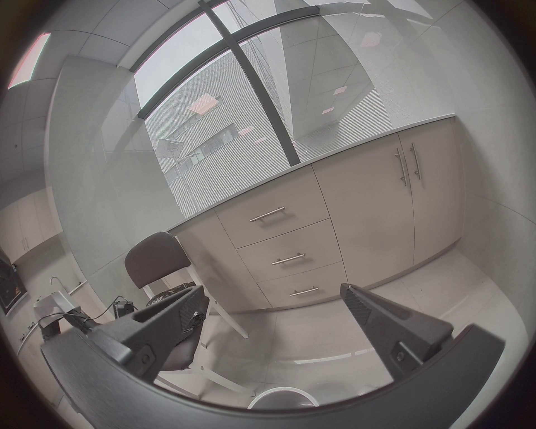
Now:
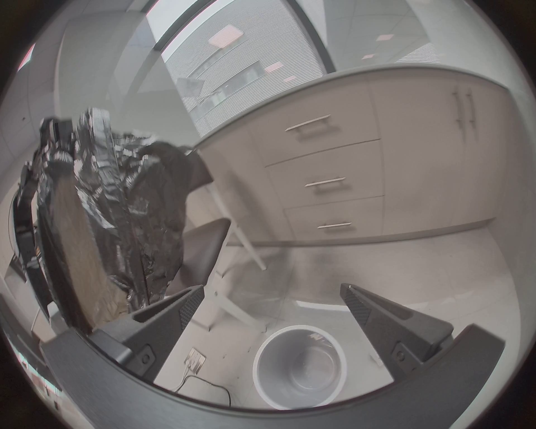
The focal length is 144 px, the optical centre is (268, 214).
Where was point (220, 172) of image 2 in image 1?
[196, 251]
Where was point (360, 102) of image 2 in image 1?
[309, 191]
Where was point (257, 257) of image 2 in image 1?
[238, 327]
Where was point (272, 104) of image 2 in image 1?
[237, 198]
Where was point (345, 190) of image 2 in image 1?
[308, 262]
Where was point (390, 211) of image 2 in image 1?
[351, 271]
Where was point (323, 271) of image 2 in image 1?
[302, 332]
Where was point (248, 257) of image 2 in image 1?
[229, 327]
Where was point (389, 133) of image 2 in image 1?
[337, 212]
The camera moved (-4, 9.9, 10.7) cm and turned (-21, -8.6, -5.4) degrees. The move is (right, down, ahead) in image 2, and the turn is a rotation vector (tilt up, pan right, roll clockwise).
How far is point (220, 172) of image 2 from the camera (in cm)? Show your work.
In image 1: (196, 251)
Lens distortion: too large to triangulate
Depth by eye ≈ 69.1 cm
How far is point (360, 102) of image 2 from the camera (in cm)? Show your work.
In image 1: (309, 191)
Lens distortion: too large to triangulate
Depth by eye ≈ 32.5 cm
